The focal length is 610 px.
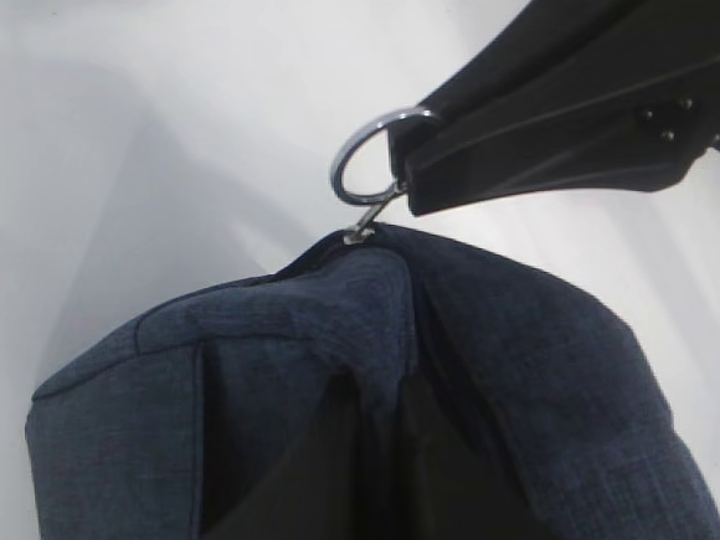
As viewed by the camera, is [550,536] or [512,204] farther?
[512,204]

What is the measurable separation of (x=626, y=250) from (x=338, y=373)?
15.87 inches

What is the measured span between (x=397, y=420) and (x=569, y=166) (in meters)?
0.100

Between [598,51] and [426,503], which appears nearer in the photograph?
[426,503]

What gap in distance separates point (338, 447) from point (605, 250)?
40.2 cm

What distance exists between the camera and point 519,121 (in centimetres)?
14.7

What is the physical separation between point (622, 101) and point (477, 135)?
3.4 centimetres

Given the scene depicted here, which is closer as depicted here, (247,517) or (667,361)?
(247,517)

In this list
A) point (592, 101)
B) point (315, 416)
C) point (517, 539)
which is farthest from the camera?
point (592, 101)

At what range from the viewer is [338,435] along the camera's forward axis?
93mm

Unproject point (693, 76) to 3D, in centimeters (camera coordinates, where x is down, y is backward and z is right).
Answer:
(-4.3, -13.6, 7.5)

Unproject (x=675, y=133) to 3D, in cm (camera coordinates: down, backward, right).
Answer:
(-3.6, -16.0, 8.3)

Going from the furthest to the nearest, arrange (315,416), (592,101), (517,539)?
1. (592,101)
2. (315,416)
3. (517,539)

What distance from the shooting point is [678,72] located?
13.5 centimetres

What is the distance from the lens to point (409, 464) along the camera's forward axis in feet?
0.280

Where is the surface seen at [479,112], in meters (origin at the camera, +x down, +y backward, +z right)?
(-0.039, -0.151, 0.030)

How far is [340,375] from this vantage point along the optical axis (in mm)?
112

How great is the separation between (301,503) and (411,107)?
10.8cm

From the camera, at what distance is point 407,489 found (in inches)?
3.20

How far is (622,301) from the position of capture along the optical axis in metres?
0.448

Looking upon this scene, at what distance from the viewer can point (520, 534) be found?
0.069m

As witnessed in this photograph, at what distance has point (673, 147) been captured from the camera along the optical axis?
0.162 m
